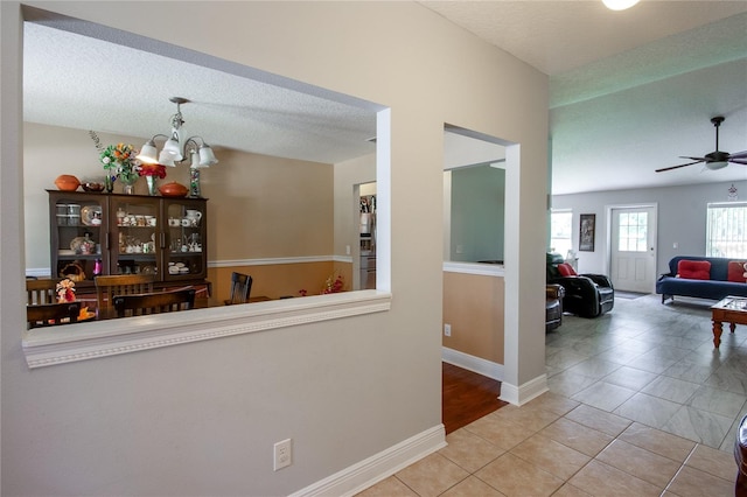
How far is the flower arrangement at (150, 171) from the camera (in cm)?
374.4
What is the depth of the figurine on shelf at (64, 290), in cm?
220.3
